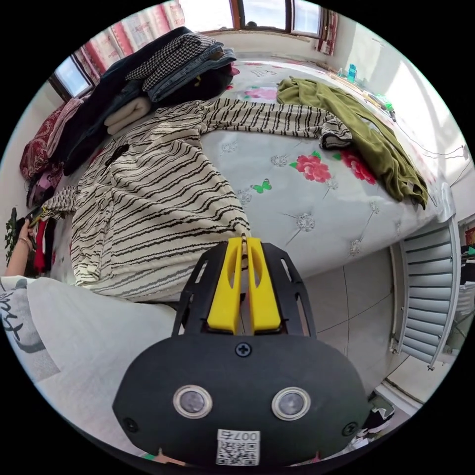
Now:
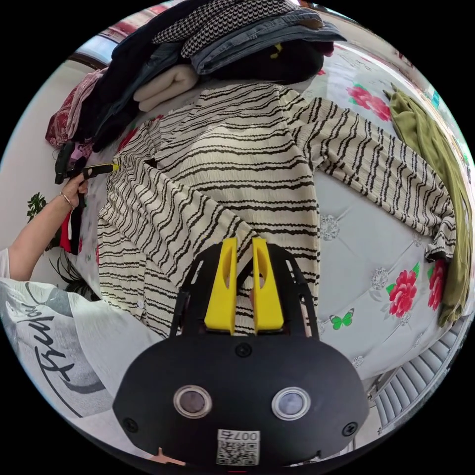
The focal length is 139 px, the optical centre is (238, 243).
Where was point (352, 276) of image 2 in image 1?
[252, 163]
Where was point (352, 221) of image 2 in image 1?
[243, 142]
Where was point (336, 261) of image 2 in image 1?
[238, 159]
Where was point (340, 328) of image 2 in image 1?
[262, 193]
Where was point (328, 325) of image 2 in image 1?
[250, 193]
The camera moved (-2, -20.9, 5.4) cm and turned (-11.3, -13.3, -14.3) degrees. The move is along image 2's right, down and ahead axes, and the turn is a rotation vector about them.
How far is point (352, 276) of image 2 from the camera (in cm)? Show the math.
Match in image 1: (252, 163)
Lens distortion: too large to triangulate
Depth ≈ 13.1 cm
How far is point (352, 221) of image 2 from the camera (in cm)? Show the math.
Match in image 1: (243, 142)
Lens distortion: too large to triangulate
Depth ≈ 13.3 cm
